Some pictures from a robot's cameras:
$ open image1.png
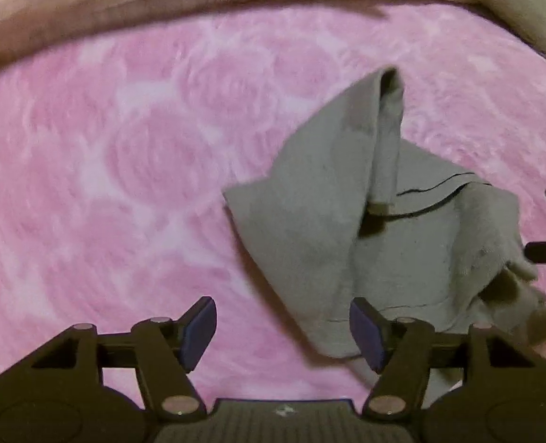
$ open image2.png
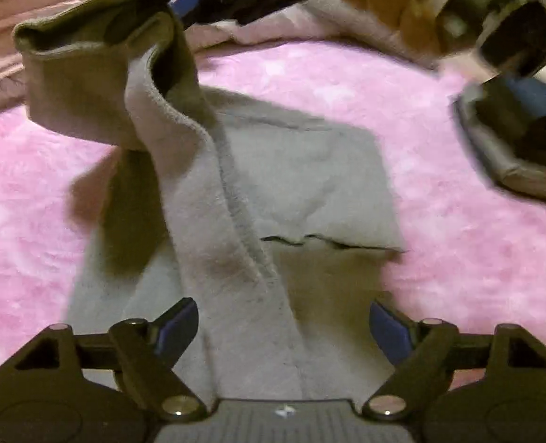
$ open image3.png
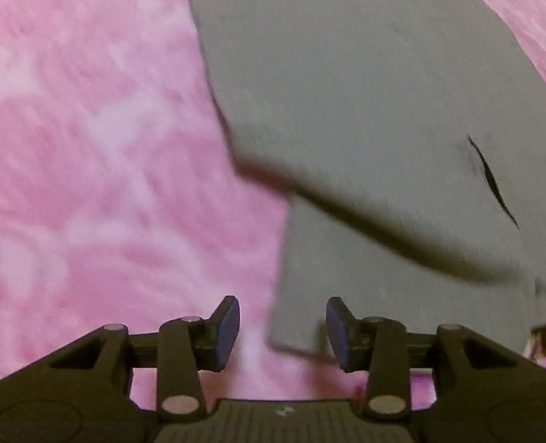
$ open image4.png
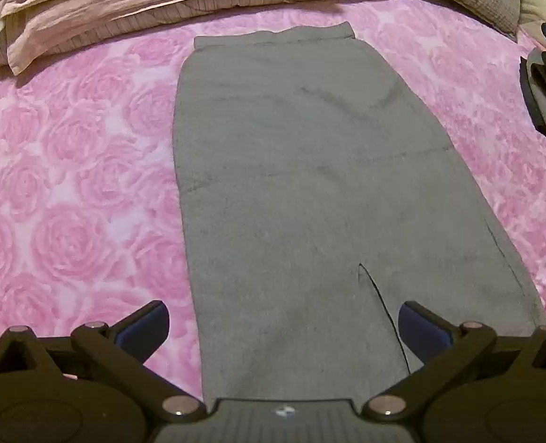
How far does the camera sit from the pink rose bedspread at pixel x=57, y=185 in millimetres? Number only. 488
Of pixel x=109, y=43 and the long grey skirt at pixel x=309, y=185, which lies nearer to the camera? long grey skirt at pixel x=309, y=185
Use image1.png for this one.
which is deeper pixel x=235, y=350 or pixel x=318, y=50 pixel x=318, y=50
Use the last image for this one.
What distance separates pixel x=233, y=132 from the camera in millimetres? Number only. 543
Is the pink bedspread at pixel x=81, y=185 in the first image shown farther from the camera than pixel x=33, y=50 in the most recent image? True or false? false
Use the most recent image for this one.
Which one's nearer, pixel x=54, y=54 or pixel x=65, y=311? pixel x=65, y=311
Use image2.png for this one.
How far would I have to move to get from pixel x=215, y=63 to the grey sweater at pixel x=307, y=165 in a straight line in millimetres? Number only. 340
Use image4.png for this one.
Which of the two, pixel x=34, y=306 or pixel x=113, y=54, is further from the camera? pixel x=113, y=54
